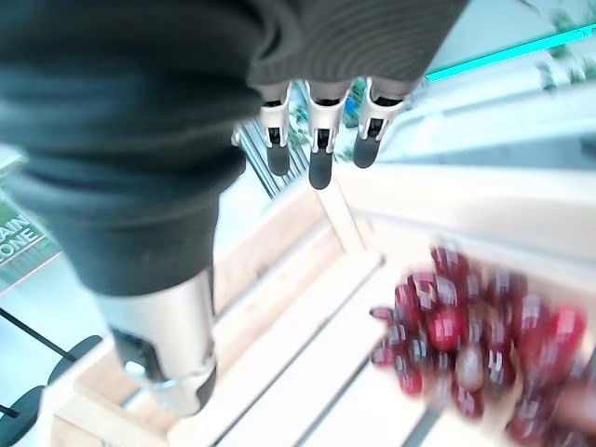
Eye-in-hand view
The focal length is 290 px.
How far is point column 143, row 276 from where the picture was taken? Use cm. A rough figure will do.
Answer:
6 cm
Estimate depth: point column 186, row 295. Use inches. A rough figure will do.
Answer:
3 in
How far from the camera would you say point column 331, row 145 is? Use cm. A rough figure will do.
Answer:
16 cm
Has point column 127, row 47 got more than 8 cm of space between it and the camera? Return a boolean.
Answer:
false
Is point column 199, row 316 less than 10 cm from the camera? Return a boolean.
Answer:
true
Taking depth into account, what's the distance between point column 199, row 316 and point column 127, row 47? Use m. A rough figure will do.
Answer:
0.06 m
